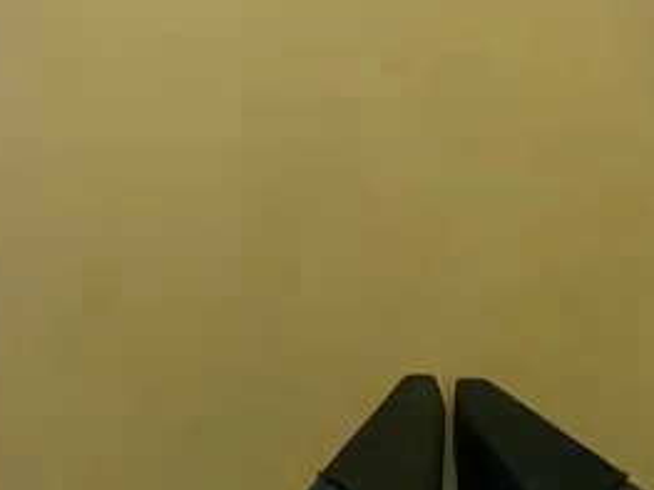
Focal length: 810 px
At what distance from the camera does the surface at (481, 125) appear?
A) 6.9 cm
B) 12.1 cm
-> B)
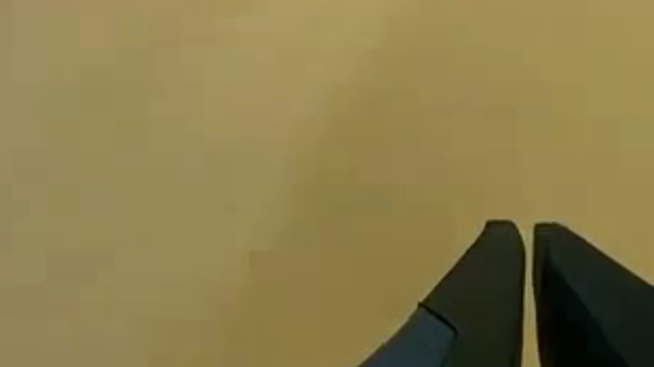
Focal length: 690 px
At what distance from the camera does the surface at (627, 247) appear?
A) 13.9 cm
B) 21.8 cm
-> A)
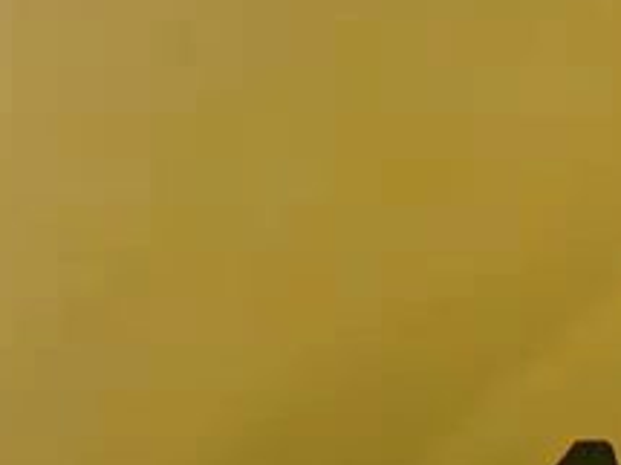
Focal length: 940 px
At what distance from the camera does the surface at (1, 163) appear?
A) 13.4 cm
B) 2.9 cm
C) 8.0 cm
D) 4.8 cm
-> A)
